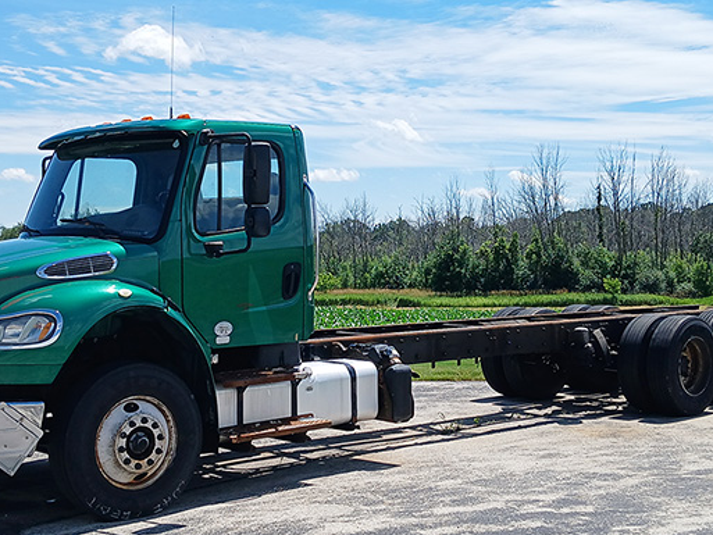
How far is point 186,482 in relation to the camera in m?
7.60

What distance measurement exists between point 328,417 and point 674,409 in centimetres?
519

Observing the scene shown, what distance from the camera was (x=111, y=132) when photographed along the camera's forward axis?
27.1 feet

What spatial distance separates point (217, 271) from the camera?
319 inches

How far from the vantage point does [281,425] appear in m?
8.56

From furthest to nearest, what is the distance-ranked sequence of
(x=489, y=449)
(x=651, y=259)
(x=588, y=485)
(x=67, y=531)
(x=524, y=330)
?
(x=651, y=259), (x=524, y=330), (x=489, y=449), (x=588, y=485), (x=67, y=531)

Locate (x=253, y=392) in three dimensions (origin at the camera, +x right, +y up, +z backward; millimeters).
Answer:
(-882, -1071, -8393)

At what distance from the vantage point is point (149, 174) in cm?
811

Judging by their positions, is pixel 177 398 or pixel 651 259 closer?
pixel 177 398

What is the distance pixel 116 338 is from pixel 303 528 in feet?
7.43

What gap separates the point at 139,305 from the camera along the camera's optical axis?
7417 mm

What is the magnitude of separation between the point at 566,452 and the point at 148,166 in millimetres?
4986

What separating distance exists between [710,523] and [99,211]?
5.29 metres

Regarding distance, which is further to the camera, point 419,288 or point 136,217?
point 419,288

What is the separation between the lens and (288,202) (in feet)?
28.4

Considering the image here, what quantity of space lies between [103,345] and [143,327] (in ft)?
1.15

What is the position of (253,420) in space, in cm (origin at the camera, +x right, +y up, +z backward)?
(-89, -131, -843)

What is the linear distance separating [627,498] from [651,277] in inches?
2266

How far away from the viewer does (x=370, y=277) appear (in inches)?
3121

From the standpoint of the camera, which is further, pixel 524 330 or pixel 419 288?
pixel 419 288

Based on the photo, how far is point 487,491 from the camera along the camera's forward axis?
8053 mm

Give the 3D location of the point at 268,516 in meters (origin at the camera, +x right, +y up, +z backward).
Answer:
(-0.65, -1.85, -7.31)

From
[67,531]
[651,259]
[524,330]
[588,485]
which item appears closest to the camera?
[67,531]
